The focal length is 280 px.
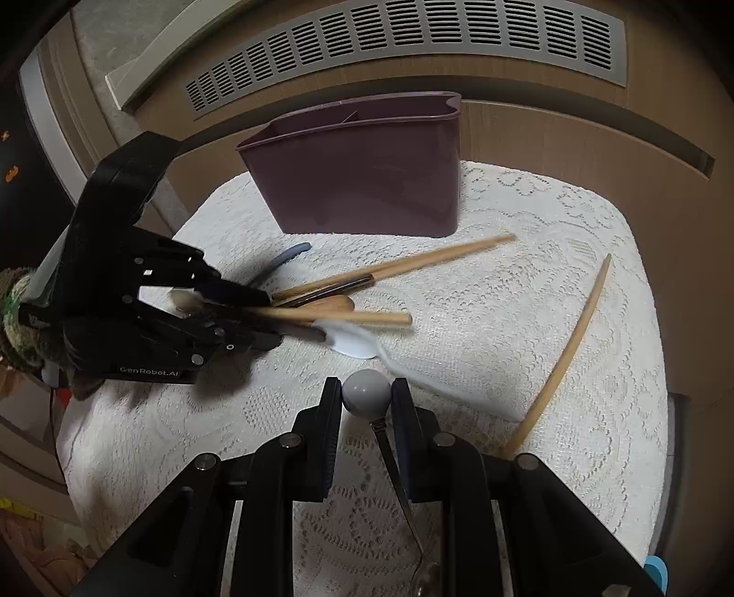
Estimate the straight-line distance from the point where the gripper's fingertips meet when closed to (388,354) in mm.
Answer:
44

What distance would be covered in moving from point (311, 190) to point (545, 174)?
247 millimetres

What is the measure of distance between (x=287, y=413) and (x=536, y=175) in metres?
0.319

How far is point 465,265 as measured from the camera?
0.198 m

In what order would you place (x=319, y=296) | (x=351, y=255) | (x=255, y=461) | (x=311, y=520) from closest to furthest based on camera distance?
1. (x=255, y=461)
2. (x=311, y=520)
3. (x=319, y=296)
4. (x=351, y=255)

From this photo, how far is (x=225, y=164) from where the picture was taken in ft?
1.312

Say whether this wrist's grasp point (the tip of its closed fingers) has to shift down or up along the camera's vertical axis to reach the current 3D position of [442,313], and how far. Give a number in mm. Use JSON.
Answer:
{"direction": "up", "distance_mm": 36}

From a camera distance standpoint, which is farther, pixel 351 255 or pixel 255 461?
pixel 351 255

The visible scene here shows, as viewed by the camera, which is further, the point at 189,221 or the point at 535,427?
the point at 189,221

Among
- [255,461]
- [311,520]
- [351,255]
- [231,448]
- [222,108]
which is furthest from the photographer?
[222,108]

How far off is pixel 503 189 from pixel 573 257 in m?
0.102

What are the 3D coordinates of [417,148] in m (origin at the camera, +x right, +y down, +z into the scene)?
(0.035, -0.108, 0.162)

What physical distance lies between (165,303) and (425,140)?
29.9 cm

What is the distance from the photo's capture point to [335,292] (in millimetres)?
204

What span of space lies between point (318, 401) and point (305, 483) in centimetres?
10.1

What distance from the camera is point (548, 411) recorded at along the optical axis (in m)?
0.125

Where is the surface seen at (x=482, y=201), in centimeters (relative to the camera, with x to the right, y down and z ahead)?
(11.2, -10.5, 23.8)

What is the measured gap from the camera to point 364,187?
7.91 inches

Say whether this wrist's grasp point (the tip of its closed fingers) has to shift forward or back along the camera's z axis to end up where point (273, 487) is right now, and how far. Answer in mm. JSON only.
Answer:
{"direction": "back", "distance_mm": 74}

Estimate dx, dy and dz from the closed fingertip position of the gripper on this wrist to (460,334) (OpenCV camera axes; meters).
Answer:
(0.058, -0.023, 0.038)

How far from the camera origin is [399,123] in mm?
150

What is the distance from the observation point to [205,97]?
28.5 cm

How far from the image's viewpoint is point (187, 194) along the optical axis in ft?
1.652

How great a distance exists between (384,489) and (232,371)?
0.434 feet

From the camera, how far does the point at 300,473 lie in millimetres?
65

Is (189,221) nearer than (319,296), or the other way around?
(319,296)

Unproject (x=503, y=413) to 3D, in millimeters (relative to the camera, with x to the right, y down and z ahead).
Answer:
(75, 55, 132)
